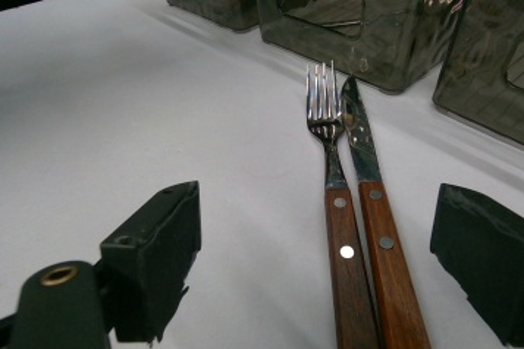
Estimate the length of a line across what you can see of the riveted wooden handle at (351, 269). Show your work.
Actual size: about 1.3 cm
Edges: (332, 272), (364, 268)
Size in the image = sqrt((364 - 332)^2 + (272 - 268)^2) = 32 px
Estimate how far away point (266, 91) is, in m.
0.24
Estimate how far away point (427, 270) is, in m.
0.14
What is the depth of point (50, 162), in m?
0.21
